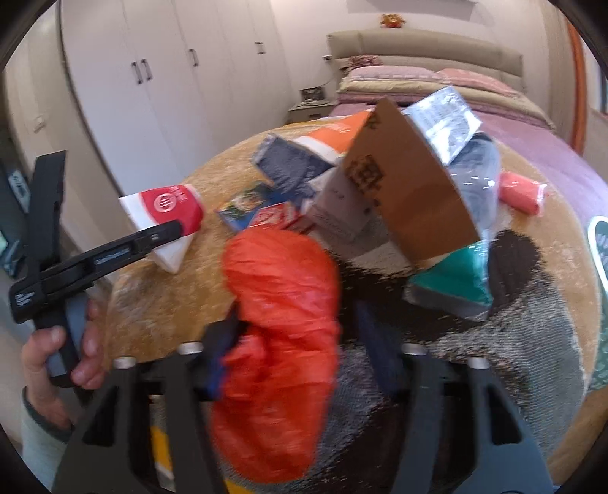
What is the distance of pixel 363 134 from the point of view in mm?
105

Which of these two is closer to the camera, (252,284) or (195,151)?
(252,284)

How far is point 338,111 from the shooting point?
1.217 meters

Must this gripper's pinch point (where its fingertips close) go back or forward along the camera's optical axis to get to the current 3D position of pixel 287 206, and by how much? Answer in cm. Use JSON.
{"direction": "forward", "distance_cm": 5.9}

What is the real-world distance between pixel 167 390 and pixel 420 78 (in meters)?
1.811

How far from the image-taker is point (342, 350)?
121 millimetres

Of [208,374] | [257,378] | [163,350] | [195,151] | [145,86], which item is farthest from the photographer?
[195,151]

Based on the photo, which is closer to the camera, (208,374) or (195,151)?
(208,374)

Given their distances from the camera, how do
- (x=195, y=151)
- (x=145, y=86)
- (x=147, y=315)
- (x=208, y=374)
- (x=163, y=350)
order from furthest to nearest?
(x=195, y=151) > (x=145, y=86) > (x=147, y=315) > (x=163, y=350) > (x=208, y=374)

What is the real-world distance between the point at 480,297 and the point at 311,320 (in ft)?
0.315

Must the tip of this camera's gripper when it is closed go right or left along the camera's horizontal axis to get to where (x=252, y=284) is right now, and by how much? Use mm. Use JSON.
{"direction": "left", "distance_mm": 25}

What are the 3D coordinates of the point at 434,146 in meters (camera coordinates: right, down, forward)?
(0.093, -0.071, 0.136)

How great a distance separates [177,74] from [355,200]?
130.5 cm

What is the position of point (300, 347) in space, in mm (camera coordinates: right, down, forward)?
(-2, 44, 97)

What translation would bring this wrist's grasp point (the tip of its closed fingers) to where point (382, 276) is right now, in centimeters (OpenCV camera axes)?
(5.1, -1.7, 1.9)

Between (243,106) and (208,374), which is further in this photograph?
(243,106)

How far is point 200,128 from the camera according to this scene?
3.581 feet

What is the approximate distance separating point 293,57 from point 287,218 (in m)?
2.484

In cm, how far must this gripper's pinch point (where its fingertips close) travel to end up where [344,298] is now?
3.0

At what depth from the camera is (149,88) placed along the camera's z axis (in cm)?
71.4

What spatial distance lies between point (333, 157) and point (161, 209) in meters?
0.169

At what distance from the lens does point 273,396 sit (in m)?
0.084

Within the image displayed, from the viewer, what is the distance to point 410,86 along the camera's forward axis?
1.142 metres

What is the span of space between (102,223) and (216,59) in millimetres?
1162

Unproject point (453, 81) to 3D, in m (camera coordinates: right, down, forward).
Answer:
(1.024, -1.136, 1.052)

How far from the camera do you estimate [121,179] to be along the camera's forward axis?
711 mm

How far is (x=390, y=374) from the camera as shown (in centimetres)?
6.7
